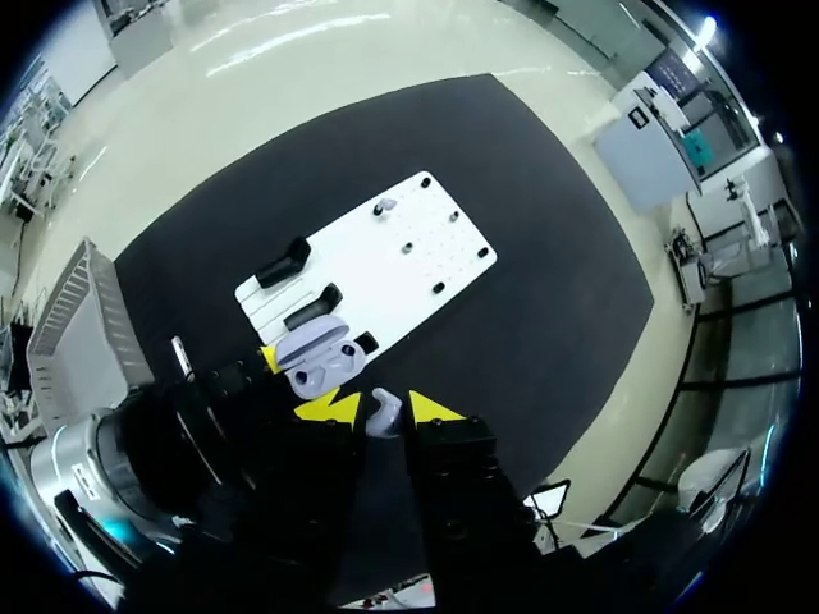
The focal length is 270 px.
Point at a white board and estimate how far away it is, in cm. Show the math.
Location: (385, 284)
Edge pixels: (329, 226), (405, 335)
Size in pixels = √((405 - 329)² + (335 - 226)²) = 133 px
Real size ≈ 15.6 cm
Distance = focal length × real size / size in pixels = 270 × 15.6 / 133 = 31.7 cm
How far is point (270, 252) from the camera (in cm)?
29.8
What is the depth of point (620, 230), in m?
0.43
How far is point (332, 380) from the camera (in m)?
0.16
